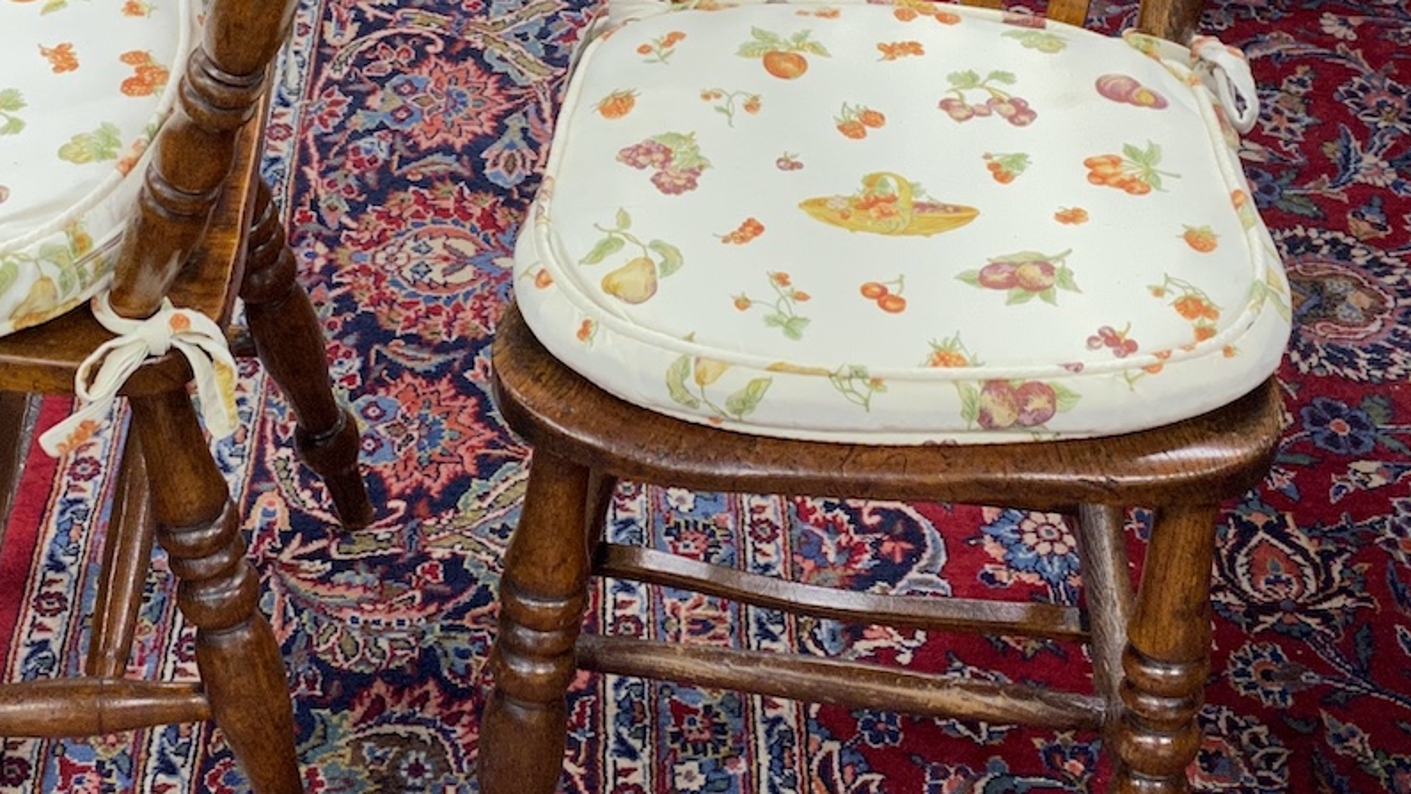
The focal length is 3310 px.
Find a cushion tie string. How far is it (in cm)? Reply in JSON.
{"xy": [134, 359], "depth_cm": 161.7}
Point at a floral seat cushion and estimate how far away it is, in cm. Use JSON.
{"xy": [897, 224], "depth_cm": 167.9}
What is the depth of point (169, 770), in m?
1.999
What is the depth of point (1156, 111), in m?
1.748
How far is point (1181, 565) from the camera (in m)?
1.661
